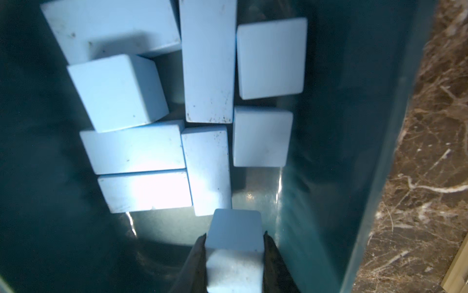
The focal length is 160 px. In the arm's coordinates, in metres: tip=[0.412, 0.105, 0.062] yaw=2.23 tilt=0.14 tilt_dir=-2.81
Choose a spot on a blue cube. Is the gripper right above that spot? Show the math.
Blue cube: at (234, 228)
Going straight down, the gripper lands at: (232, 244)
Gap right in the picture ≈ 0.001 m
Gap up in the picture ≈ 0.011 m
Picture right, in the arm's axes = (cos(yaw), sin(yaw)) = (cos(2.23), sin(2.23)) = (-0.612, 0.790)
Picture up, in the arm's axes = (-sin(yaw), cos(yaw)) = (-0.790, -0.612)
Move = gap right × picture right + gap up × picture up = 0.001 × (-0.612, 0.790) + 0.011 × (-0.790, -0.612) = (-0.009, -0.006) m
Goal = tip + move = (0.412, 0.105) + (-0.009, -0.006) = (0.403, 0.099) m
Distance to move = √((-0.009)² + (-0.006)²) = 0.011 m
Lined up (within 0.02 m)? 0.011 < 0.02, so yes
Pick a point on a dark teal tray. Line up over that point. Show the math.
Dark teal tray: at (354, 127)
Going straight down, the gripper lands at: (232, 244)
Gap right in the picture ≈ 0.047 m
Gap up in the picture ≈ 0.066 m
Picture right, in the arm's axes = (cos(yaw), sin(yaw)) = (cos(2.23), sin(2.23)) = (-0.612, 0.790)
Picture up, in the arm's axes = (-sin(yaw), cos(yaw)) = (-0.790, -0.612)
Move = gap right × picture right + gap up × picture up = 0.047 × (-0.612, 0.790) + 0.066 × (-0.790, -0.612) = (-0.081, -0.003) m
Goal = tip + move = (0.412, 0.105) + (-0.081, -0.003) = (0.331, 0.102) m
Distance to move = √((-0.081)² + (-0.003)²) = 0.081 m
Lined up before moving (within 0.02 m)? 0.081 ≥ 0.02, so no
